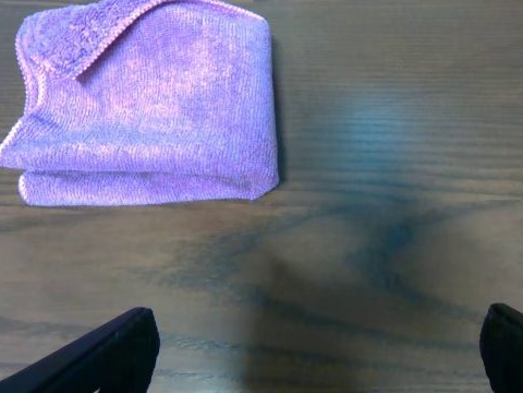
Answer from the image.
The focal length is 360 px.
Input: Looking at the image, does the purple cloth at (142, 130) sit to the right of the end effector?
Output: nope
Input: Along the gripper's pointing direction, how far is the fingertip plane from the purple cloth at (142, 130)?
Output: 12.2 centimetres forward.
